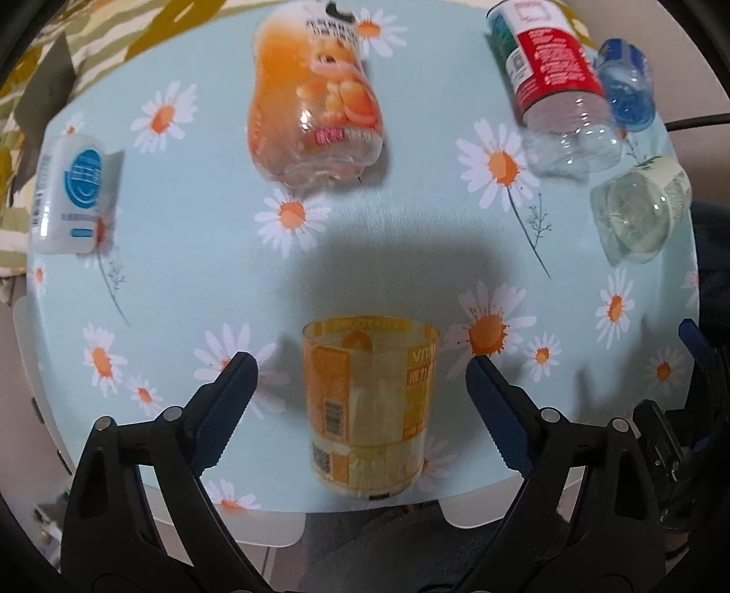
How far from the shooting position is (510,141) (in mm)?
148

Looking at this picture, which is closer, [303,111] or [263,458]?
[303,111]

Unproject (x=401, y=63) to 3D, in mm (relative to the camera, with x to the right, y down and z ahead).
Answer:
(25, -139, 141)

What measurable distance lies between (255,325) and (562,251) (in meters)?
0.202

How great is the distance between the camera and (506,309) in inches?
6.15

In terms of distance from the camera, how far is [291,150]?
98mm

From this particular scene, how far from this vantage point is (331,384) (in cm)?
9.7

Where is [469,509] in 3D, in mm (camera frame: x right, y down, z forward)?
(90, 193, 164)

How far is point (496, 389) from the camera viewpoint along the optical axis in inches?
3.34

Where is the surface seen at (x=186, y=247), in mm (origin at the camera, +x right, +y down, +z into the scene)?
(-105, -19, 144)

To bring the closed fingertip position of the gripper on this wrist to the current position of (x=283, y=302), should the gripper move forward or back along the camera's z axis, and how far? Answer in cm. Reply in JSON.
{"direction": "forward", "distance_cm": 1.9}

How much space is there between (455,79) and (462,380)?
19.4 cm

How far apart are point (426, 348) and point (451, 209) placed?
3.38 inches

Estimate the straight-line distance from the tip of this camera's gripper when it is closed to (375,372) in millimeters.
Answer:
37

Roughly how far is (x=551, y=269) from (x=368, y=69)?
6.89 inches

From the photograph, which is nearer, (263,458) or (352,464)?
(352,464)

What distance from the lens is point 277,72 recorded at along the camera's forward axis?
8.8 centimetres

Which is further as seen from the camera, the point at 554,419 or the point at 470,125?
the point at 470,125

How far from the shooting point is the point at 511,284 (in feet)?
0.510

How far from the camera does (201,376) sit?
0.493ft

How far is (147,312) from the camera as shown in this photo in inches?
5.72

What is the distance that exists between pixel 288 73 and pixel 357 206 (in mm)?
79

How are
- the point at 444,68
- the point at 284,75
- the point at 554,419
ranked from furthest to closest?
the point at 444,68 > the point at 284,75 > the point at 554,419

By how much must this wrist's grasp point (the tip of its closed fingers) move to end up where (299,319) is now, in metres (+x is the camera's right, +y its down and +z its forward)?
(-0.034, -0.013, 0.020)

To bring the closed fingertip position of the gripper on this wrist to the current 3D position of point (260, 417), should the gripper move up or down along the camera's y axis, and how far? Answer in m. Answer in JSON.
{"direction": "down", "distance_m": 0.052}

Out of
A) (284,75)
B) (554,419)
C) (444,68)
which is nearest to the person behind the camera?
(554,419)

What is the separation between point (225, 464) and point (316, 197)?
0.195 meters
